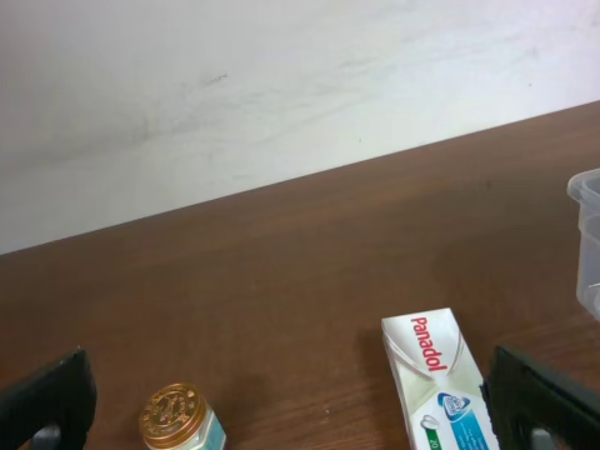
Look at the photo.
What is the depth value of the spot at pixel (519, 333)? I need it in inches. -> approx. 11.7 inches
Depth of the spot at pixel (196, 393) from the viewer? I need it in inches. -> approx. 9.8 inches
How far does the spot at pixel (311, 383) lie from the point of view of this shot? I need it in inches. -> approx. 11.8 inches
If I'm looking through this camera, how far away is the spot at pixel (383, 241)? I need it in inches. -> approx. 17.2 inches
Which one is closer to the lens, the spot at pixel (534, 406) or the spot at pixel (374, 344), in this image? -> the spot at pixel (534, 406)
